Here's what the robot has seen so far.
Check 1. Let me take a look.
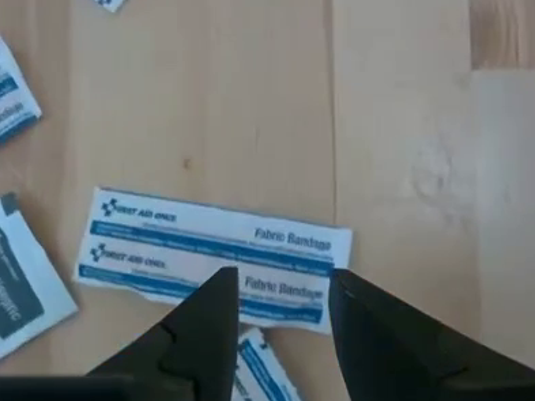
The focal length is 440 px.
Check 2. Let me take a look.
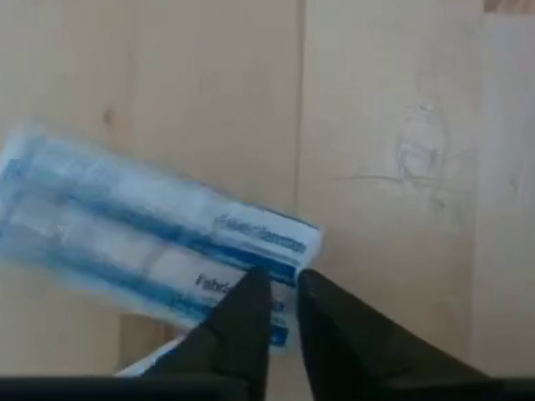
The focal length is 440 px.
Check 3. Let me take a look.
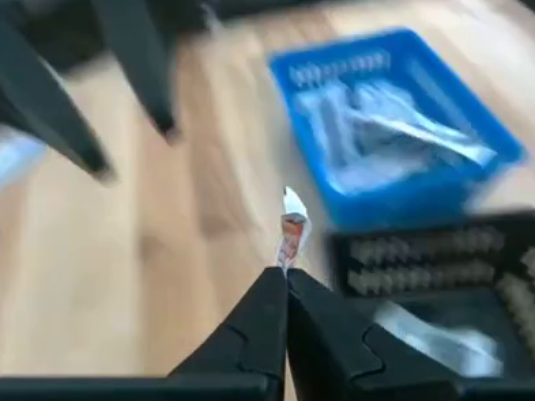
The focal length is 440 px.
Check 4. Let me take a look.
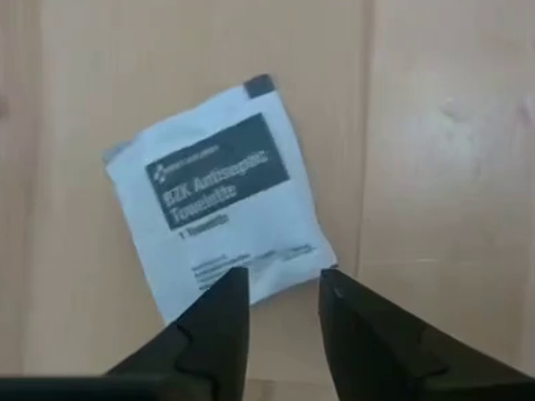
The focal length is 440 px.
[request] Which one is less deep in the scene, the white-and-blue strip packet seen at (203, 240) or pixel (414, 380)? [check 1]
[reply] pixel (414, 380)
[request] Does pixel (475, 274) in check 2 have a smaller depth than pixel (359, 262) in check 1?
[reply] yes
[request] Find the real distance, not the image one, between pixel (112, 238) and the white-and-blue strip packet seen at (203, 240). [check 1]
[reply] 0.032 meters
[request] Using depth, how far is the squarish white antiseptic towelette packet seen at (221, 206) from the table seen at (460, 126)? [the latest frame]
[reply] 0.065 meters
